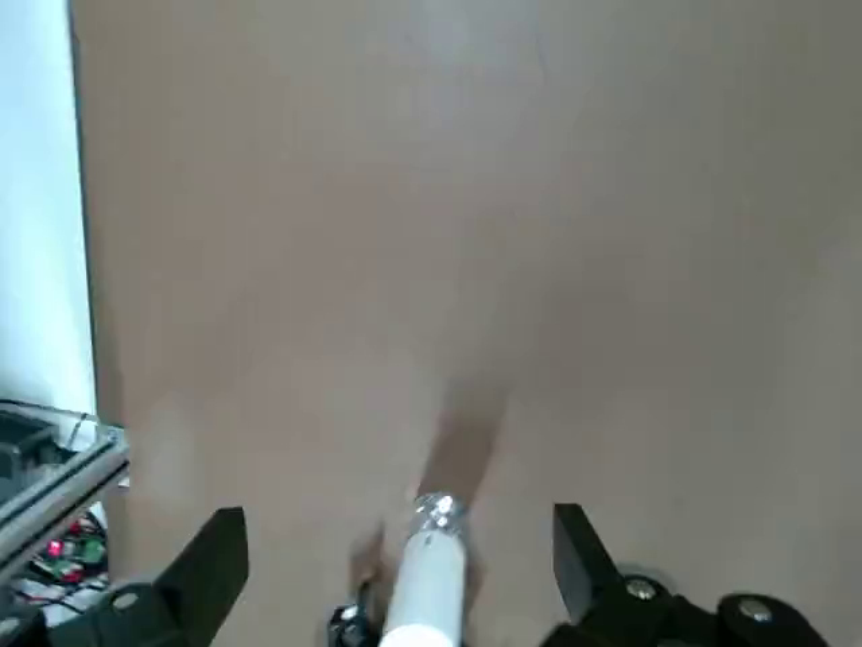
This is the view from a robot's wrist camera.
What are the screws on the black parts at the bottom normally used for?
Fastening parts together
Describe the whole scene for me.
A mostly bare, tan surface fills the view, with a white cylinder with a shiny silver end near the bottom and a small dark object beside it. Two black jaws reach in from the bottom on either side. At the left there is a bright pale area, a metal bar, and a clutter of dark wires and parts with some red and green.
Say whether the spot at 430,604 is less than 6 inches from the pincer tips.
No
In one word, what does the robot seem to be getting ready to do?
Grasping
